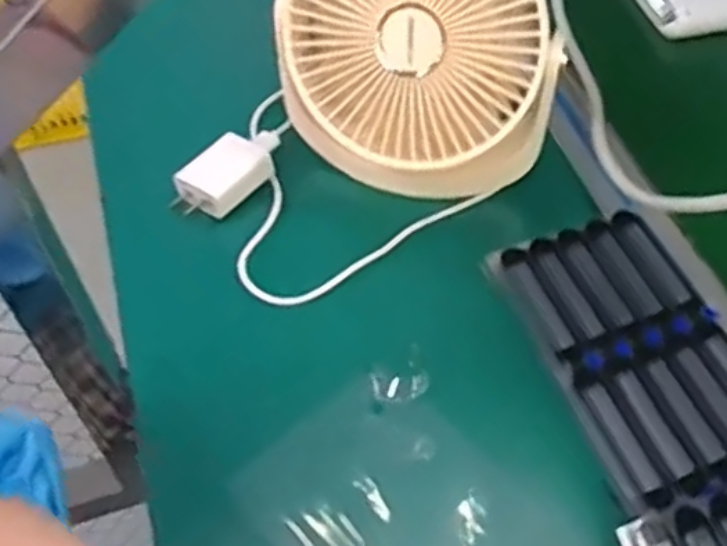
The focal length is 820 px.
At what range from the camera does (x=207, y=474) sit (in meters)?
0.457

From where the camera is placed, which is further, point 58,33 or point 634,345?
point 634,345

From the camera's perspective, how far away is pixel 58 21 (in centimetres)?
27.2

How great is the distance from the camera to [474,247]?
0.498 m

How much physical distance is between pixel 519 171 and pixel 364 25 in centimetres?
13.3

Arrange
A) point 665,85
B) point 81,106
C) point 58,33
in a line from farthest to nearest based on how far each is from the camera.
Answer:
point 665,85
point 81,106
point 58,33

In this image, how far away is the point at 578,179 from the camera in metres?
0.496

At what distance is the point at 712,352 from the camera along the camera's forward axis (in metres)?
0.431

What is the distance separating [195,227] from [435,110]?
16.3 centimetres

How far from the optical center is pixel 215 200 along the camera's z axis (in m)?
0.504

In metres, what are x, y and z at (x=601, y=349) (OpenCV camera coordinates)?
(0.127, 0.041, 0.429)

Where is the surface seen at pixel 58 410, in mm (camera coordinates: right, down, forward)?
(-165, 75, 472)

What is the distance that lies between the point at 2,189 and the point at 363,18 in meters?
0.221

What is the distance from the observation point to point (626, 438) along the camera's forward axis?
40.3 cm

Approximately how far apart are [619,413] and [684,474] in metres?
0.042

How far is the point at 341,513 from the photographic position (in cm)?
42.9

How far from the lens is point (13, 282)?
40.3 centimetres

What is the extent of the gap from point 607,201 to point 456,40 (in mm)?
137

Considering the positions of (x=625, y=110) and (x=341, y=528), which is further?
(x=625, y=110)

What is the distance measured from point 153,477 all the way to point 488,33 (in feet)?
0.973

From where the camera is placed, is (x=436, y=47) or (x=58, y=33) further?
(x=436, y=47)

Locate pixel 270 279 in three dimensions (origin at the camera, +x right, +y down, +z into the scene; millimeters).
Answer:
(-52, 3, 480)

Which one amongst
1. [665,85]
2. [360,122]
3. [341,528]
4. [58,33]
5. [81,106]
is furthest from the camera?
[665,85]
